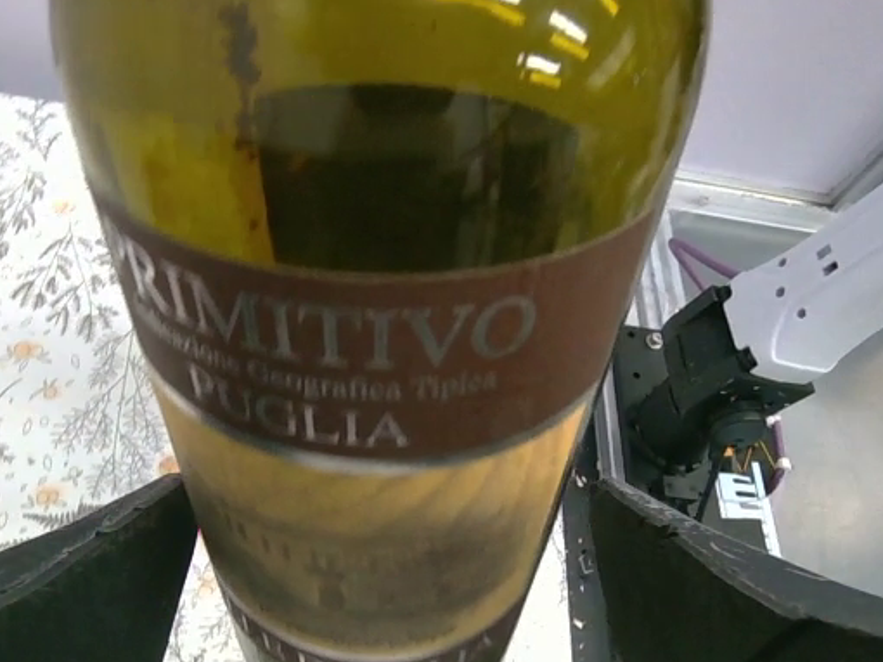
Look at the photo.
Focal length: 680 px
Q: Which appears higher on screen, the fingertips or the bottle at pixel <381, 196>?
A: the bottle at pixel <381, 196>
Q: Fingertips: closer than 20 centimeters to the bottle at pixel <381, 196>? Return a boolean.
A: true
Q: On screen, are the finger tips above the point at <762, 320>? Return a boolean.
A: false
